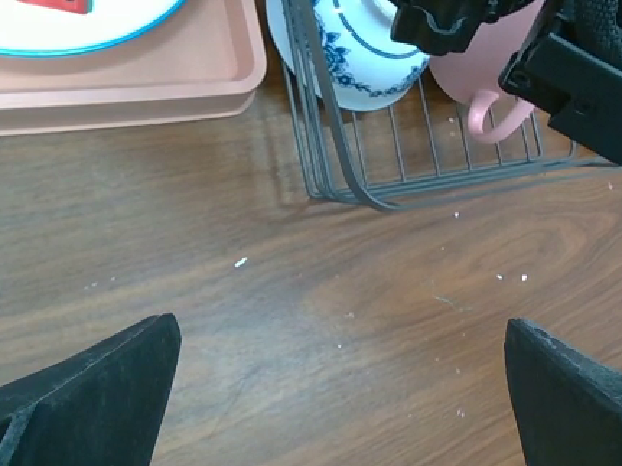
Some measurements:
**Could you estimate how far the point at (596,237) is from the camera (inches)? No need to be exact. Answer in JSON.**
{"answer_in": 19}

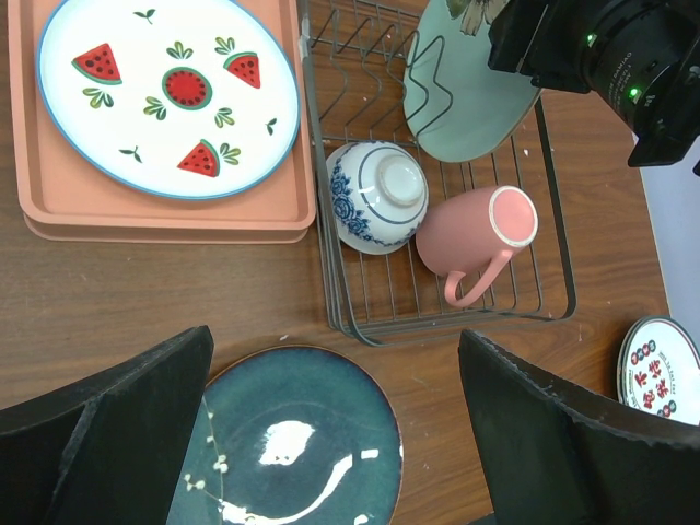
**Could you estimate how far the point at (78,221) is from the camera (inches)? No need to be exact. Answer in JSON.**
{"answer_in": 12}

